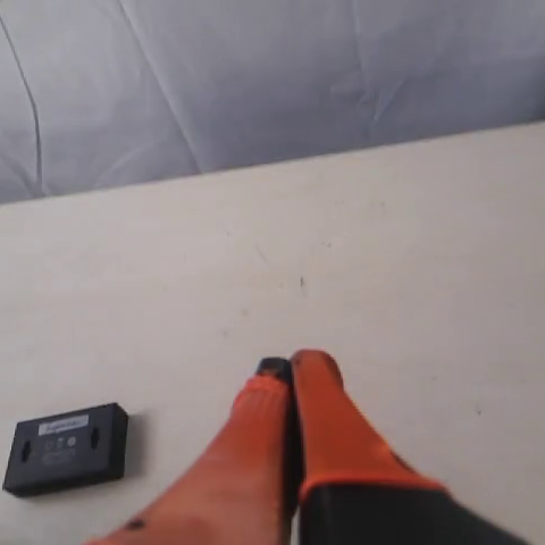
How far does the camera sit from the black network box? 42.3 centimeters
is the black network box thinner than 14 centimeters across yes
